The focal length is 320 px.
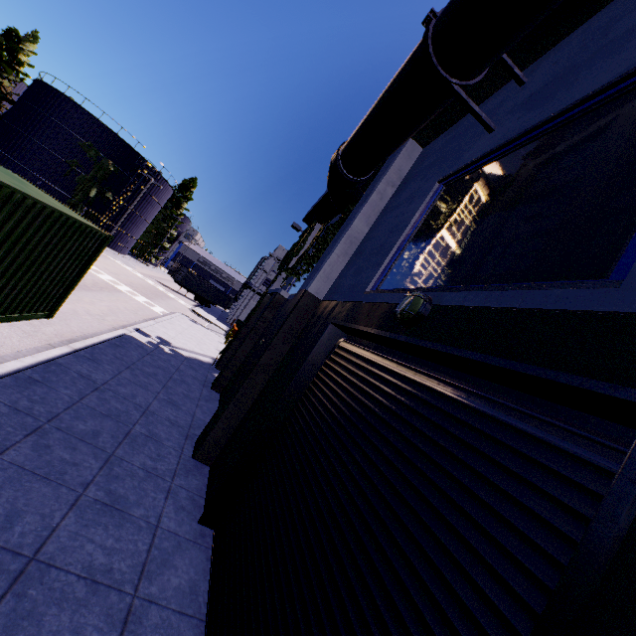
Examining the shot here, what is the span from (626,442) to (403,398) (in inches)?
74.7

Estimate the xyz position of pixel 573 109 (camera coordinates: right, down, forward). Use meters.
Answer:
(2.94, -2.39, 3.65)

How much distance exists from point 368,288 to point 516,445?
3.92 meters

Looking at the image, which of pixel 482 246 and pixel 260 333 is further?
pixel 260 333

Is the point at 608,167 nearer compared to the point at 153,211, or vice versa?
the point at 608,167

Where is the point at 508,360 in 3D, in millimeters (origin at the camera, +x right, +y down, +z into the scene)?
(1335, 296, 2230)

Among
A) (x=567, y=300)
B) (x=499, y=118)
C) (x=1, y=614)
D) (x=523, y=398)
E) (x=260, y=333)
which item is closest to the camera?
(x=567, y=300)

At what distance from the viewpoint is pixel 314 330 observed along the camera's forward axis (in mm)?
7090

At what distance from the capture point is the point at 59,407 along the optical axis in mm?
6348

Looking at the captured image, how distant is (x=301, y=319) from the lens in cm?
809

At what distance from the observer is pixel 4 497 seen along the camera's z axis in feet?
13.4

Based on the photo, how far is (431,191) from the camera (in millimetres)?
6016

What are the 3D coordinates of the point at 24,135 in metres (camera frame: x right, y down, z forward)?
(-32.49, -20.18, 35.19)

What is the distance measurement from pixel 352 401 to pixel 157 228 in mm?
60959

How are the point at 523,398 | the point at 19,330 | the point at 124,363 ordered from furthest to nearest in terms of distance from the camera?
the point at 124,363 → the point at 19,330 → the point at 523,398

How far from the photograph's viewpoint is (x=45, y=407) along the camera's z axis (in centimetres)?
610

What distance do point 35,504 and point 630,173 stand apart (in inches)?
294

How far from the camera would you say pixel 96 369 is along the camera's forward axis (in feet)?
28.9

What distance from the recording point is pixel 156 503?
5.60m

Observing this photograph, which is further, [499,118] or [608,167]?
[499,118]

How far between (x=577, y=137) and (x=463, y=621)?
14.6ft

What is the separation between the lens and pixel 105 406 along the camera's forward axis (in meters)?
7.39

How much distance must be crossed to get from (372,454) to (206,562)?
3.80 m
